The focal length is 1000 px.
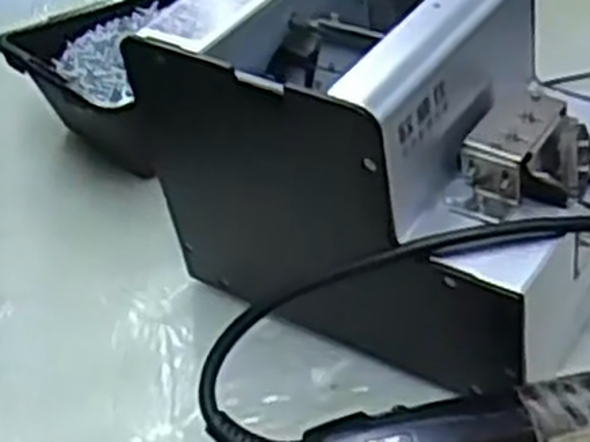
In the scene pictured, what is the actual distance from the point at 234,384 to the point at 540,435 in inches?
5.68

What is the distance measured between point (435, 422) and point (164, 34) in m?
0.183

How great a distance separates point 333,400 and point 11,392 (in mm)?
145

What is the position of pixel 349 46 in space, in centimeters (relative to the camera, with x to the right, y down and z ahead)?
(2.3, -7.3, 41.5)

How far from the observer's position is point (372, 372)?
442 mm

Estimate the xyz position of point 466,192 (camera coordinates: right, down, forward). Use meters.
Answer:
(0.068, -0.011, 0.394)

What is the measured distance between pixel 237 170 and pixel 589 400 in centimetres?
17.0

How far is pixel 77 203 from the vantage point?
56.7cm

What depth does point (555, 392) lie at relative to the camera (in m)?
0.368

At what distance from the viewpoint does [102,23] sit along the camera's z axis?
2.007ft

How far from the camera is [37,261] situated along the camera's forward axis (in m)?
0.536

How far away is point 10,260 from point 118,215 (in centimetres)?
5.8

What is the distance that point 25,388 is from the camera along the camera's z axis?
0.466 m

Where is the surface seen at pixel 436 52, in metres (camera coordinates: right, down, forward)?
(0.053, -0.064, 0.372)

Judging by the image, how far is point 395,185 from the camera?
1.235 feet

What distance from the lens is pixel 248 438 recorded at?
0.377 metres

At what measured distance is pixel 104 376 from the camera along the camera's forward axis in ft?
1.534
